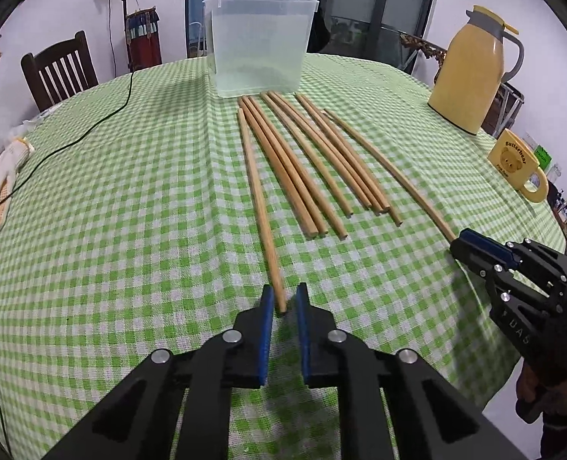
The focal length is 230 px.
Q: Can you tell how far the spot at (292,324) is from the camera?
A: Roughly 12.0 cm.
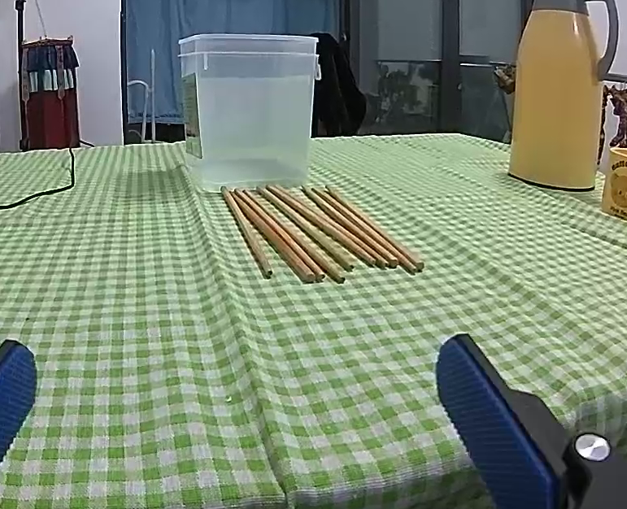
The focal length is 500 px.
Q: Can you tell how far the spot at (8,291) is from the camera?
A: Roughly 29.0 cm.
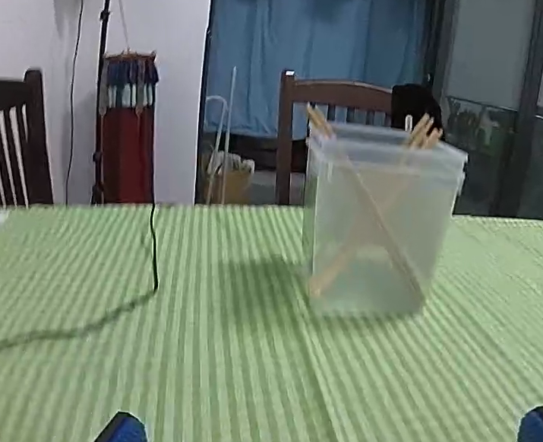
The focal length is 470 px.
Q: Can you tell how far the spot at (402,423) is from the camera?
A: Roughly 31.2 cm.
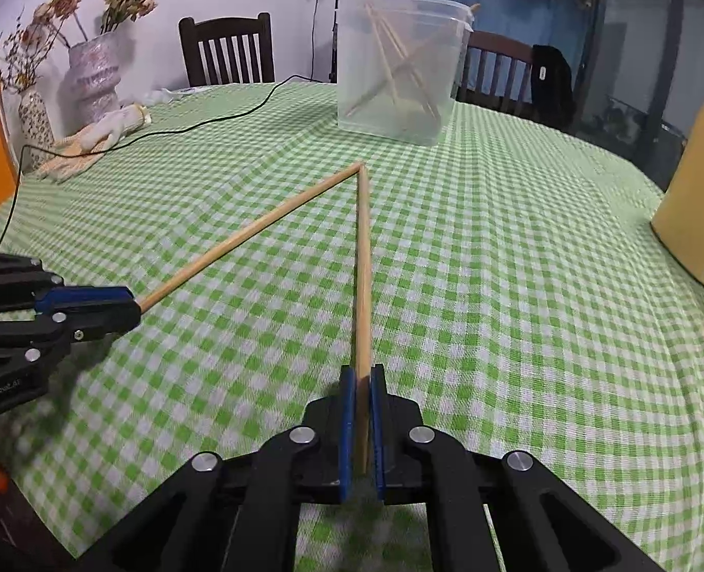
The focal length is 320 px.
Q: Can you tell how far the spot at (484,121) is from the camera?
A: Roughly 45.8 cm.
